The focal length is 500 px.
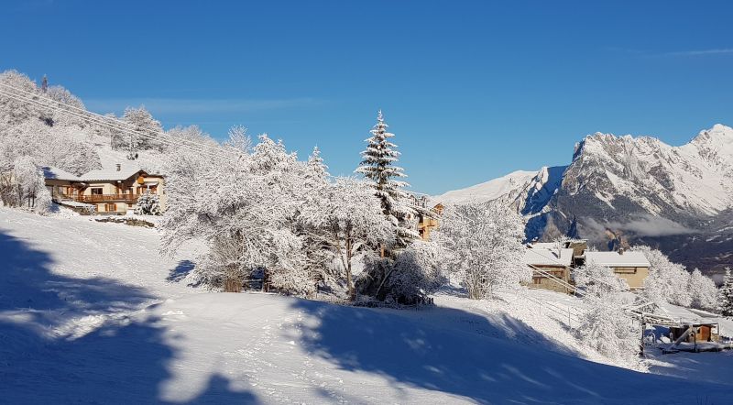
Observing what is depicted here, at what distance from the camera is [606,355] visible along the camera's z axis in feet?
126

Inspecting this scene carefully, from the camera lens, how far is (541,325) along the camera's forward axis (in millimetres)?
39219

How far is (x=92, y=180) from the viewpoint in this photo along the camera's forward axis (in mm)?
75438

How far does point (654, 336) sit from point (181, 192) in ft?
178

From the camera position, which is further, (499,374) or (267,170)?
(267,170)

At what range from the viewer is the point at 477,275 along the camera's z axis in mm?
44344

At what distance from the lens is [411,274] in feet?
108

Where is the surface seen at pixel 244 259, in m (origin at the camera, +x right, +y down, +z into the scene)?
(-6.96, 3.26, 28.34)

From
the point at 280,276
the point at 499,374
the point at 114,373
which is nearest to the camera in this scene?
the point at 114,373

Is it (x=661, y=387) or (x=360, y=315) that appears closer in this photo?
(x=661, y=387)

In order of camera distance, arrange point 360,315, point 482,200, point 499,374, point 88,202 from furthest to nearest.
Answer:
point 88,202 > point 482,200 > point 360,315 > point 499,374

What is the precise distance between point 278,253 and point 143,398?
66.1 ft

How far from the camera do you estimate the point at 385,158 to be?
33.2 meters

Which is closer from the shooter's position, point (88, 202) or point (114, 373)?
point (114, 373)

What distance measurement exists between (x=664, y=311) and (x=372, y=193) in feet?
168

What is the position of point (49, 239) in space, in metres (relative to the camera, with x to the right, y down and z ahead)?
(-21.44, 2.51, 33.62)

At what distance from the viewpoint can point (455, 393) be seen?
44.0 feet

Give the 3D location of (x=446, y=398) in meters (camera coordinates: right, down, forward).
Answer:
(1.86, 4.54, 11.55)

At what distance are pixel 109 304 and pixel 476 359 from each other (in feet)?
50.0

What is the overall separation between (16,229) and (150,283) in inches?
467

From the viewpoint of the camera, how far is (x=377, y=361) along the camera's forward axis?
17.0m

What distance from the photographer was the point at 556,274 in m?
73.6

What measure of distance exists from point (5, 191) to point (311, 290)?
37.1m
